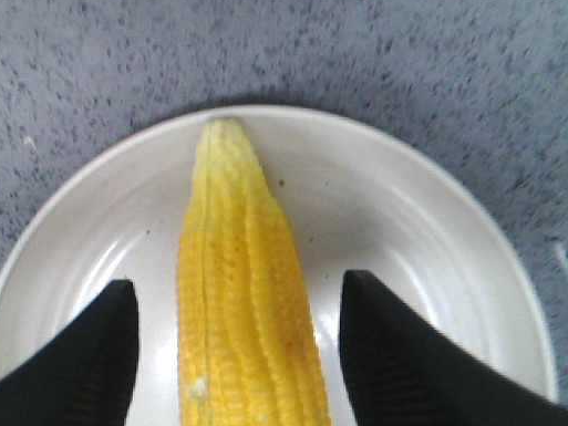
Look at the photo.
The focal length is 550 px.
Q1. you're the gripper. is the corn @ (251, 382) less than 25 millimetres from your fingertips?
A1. no

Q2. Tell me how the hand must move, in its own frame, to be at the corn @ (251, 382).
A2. 4 millimetres to the right; 38 millimetres down; 20 millimetres forward

